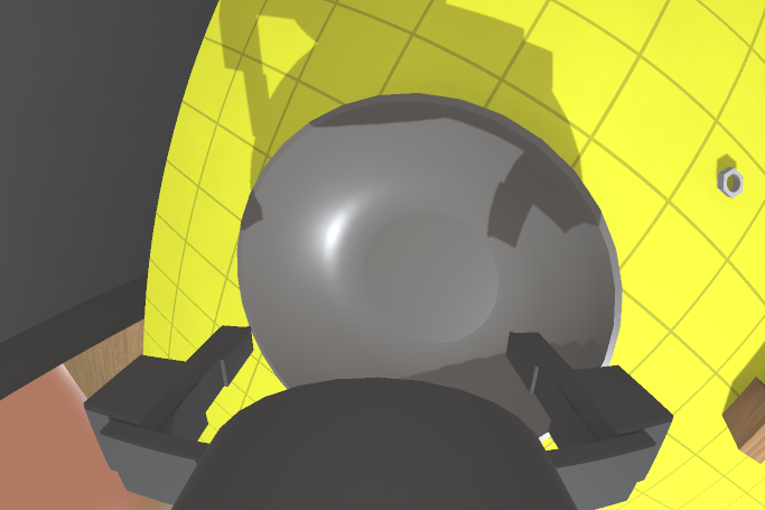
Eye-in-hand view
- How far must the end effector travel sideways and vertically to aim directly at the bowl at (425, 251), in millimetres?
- Right by 23mm; up by 26mm.
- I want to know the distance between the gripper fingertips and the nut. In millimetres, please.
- Around 190mm.
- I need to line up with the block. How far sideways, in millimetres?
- Right by 217mm.
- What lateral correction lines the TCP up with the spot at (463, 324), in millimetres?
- Right by 45mm.
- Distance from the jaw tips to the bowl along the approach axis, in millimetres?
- Around 55mm.
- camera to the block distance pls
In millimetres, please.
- Around 119mm.
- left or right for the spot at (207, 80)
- Left.
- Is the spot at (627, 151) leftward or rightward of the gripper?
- Right.
